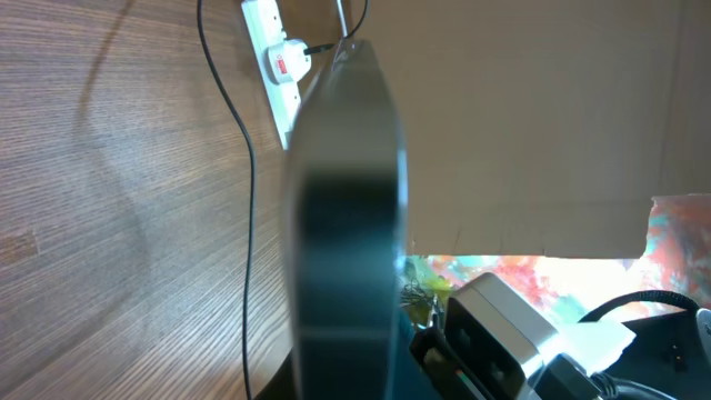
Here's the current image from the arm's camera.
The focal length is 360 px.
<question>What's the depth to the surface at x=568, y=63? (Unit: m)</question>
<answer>about 0.742 metres</answer>
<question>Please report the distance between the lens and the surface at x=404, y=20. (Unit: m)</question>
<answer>about 0.772 metres</answer>
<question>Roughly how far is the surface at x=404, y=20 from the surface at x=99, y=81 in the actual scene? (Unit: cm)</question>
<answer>about 65.5 centimetres</answer>
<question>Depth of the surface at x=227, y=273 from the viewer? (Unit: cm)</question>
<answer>about 41.3 centimetres</answer>
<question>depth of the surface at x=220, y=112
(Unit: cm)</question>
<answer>about 40.4 centimetres</answer>
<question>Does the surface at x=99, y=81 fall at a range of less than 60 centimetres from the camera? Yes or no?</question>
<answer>yes</answer>
